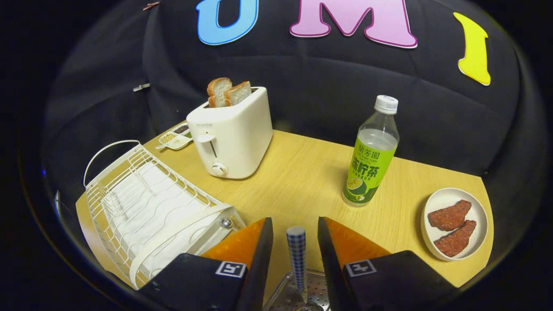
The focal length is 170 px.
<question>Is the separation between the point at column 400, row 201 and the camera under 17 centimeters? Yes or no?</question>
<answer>no</answer>
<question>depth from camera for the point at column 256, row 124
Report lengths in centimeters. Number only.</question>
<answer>34.2</answer>
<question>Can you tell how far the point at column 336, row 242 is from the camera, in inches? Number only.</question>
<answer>3.8</answer>
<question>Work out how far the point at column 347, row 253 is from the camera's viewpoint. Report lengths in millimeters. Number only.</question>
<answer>81</answer>
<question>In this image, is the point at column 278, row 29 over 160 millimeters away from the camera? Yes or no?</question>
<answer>yes</answer>
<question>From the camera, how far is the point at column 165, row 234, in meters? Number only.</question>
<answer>0.234</answer>
